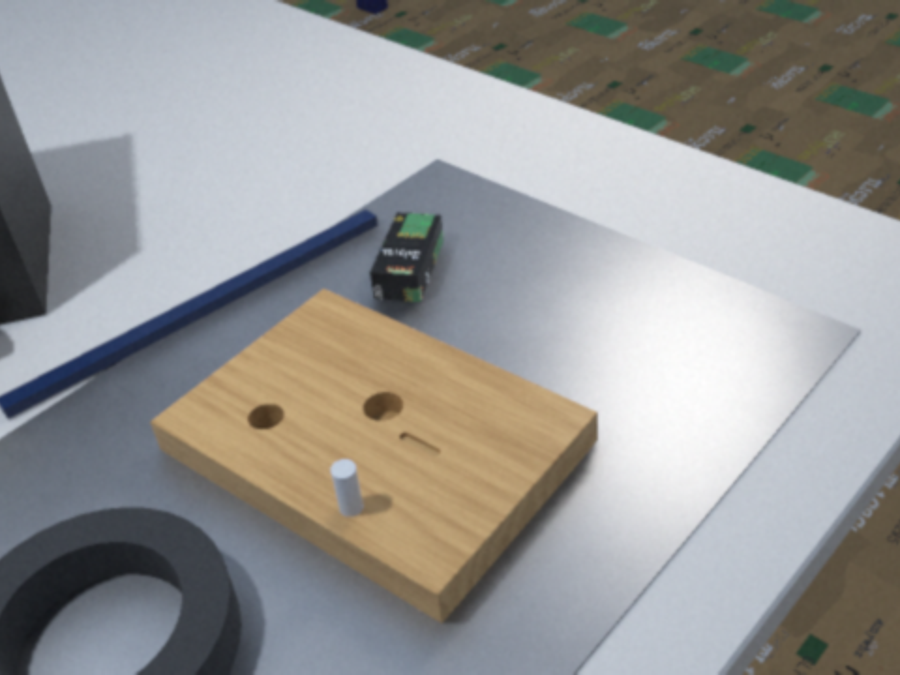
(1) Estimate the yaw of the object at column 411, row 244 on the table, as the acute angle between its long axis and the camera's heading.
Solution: 16°
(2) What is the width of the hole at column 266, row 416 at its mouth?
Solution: 18 millimetres
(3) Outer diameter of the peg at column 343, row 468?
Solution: 11 millimetres
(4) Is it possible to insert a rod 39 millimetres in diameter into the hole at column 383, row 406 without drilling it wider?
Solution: no
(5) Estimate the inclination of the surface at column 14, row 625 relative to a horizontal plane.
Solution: 90°
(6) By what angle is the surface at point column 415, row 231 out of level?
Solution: 0°
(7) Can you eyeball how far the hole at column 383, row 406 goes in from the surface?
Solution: 14 millimetres
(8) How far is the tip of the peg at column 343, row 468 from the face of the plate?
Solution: 26 millimetres
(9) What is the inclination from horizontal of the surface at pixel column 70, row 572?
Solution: 90°
